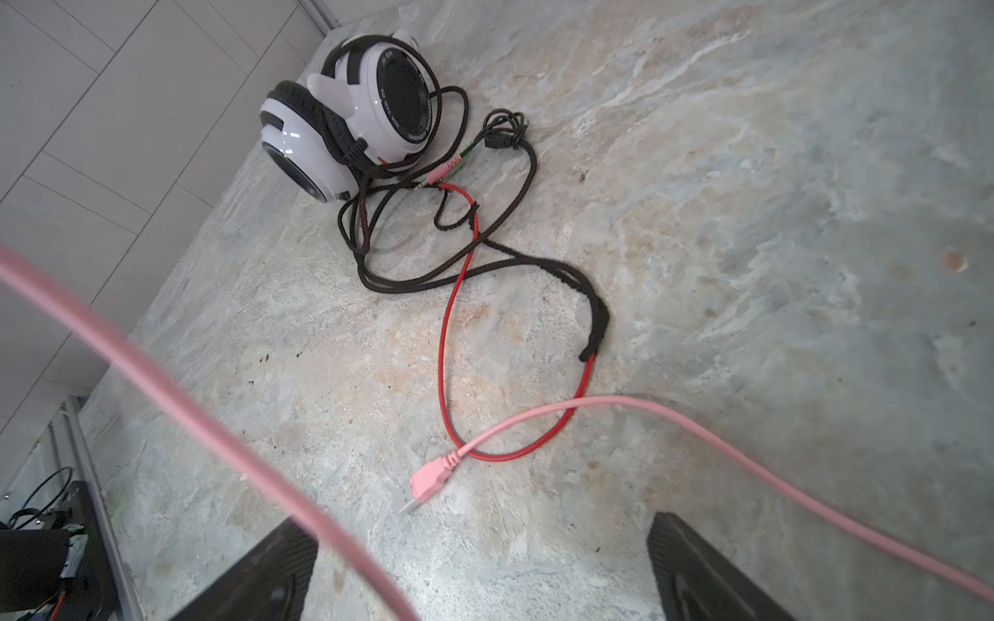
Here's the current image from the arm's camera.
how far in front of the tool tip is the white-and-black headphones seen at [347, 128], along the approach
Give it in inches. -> 10.5
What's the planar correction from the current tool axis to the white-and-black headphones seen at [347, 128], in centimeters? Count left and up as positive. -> [10.4, 10.0]
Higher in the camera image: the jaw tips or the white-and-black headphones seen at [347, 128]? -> the white-and-black headphones seen at [347, 128]
